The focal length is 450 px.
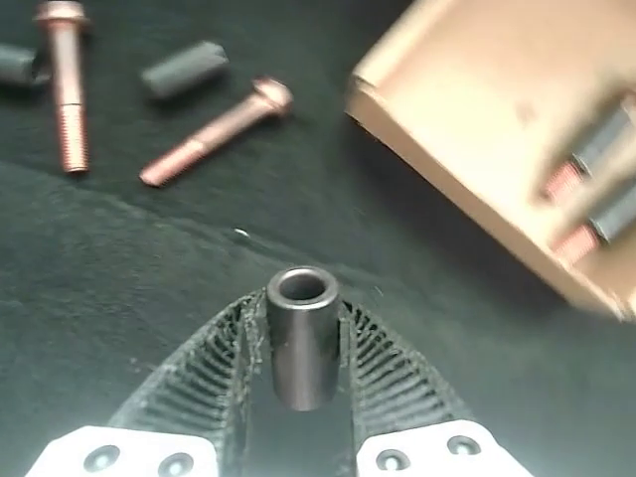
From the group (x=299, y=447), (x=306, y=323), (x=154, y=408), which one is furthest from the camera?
(x=299, y=447)

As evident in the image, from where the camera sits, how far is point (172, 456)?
0.072 meters

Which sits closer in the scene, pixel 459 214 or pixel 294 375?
pixel 294 375

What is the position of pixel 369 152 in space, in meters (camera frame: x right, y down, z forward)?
(0.027, -0.039, 0.221)

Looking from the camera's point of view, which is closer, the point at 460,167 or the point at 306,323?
the point at 306,323

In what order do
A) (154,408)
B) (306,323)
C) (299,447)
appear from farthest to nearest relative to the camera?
(299,447) → (306,323) → (154,408)

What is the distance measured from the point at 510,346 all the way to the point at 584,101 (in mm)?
126

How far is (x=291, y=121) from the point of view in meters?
0.219

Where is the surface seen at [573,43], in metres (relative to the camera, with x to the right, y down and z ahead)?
(0.129, -0.094, 0.224)

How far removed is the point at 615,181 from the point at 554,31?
8.0cm

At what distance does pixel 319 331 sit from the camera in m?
0.114

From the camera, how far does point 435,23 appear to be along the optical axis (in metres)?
0.199

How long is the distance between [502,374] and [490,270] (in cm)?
5.0

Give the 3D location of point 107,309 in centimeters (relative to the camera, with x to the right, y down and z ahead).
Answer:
(-9.5, 3.6, 21.0)

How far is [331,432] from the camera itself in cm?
21.4

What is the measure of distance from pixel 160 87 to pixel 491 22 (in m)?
0.161

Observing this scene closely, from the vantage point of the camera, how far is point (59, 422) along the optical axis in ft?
0.676

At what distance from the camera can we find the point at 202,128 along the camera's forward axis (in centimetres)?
21.5

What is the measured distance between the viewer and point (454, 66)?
0.221m

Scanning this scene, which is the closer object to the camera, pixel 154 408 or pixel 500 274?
pixel 154 408

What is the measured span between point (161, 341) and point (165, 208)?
0.062 metres

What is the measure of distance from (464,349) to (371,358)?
0.446ft

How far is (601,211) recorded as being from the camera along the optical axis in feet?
0.685
